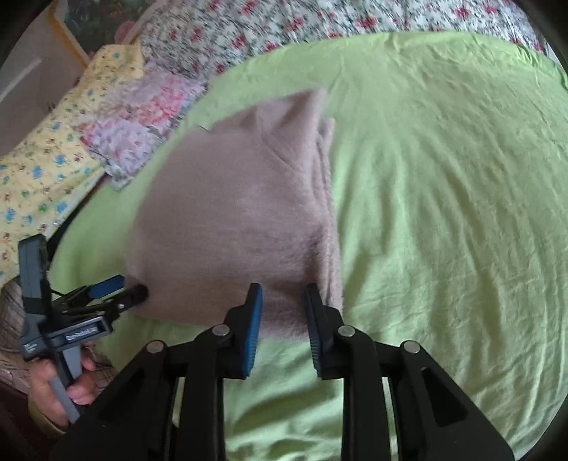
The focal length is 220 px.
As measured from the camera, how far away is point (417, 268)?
0.12 m

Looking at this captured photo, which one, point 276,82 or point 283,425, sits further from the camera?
point 276,82

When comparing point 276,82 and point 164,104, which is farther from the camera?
point 164,104

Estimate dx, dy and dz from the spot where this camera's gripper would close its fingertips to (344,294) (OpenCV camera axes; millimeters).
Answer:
(38, -1, 0)

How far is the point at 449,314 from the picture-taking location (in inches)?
3.69

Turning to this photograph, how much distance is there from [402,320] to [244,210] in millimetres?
124

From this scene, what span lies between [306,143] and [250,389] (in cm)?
18.0

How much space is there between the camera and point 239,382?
0.401ft

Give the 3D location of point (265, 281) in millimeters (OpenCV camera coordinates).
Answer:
(-10, 27, 130)

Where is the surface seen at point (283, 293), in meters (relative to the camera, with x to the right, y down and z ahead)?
(0.001, 0.033, 0.125)

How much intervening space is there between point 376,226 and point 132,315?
247mm

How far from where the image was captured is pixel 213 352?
0.07m

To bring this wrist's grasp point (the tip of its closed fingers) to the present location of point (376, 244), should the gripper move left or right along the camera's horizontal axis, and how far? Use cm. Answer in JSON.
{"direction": "right", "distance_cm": 6.3}

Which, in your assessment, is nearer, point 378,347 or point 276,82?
point 378,347

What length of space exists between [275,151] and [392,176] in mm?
97

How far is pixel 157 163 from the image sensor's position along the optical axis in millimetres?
399

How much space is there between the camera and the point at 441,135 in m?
0.16

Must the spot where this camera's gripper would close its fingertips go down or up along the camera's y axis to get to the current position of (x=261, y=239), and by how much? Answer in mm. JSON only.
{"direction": "up", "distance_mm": 35}

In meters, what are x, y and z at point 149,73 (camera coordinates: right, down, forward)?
(-0.387, -0.480, 0.419)

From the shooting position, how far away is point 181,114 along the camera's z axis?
18.04 inches

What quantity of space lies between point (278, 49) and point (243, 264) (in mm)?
521

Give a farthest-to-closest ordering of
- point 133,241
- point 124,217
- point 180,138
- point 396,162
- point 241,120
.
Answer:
point 180,138, point 124,217, point 241,120, point 133,241, point 396,162

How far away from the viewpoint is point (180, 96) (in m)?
0.44

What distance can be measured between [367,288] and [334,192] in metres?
0.08

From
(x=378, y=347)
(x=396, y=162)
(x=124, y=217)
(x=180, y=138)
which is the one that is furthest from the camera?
(x=180, y=138)

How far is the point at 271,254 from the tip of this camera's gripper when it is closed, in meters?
0.03

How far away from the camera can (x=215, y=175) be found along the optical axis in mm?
175
